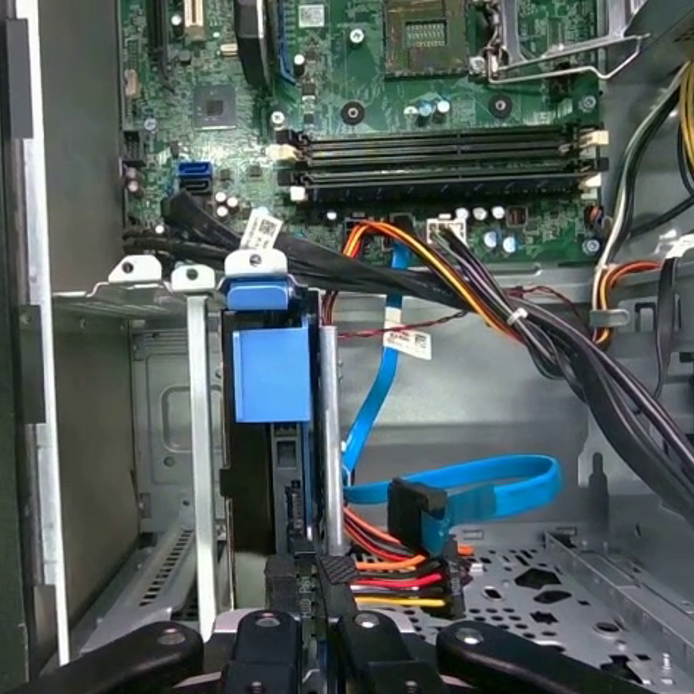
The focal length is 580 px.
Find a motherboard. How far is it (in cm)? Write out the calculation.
Pixel: (326, 113)
Endpoints: (123, 132), (603, 132)
Span in pixels = 603 - 123 = 480 px
Actual span ~ 23.6 cm
Depth = focal length * actual span / span in pixels = 580 * 23.6 / 480 = 28.5 cm
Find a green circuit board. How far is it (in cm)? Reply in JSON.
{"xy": [192, 106], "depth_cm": 30.3}
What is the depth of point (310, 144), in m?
0.293
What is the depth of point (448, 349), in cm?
31.8
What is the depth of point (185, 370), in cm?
32.2
